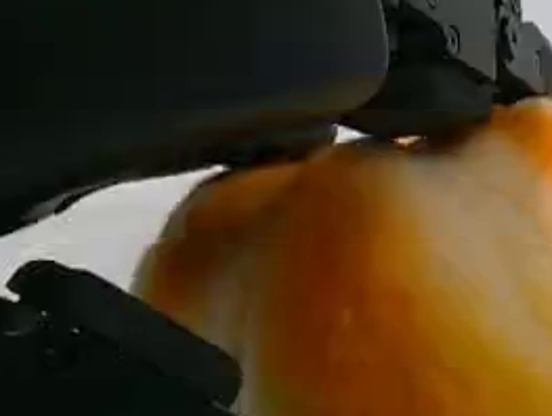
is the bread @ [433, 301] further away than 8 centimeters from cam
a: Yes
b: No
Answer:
a
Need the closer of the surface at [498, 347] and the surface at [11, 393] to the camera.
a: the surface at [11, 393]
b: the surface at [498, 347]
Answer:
a
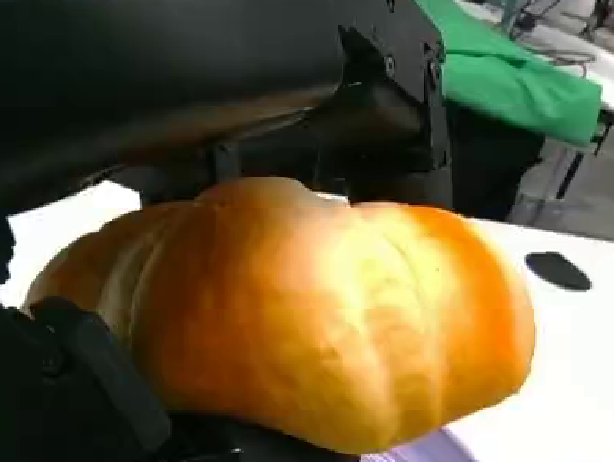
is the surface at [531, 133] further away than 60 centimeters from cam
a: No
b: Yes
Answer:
b
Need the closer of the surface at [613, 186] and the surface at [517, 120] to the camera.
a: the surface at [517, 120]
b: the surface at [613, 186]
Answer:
a
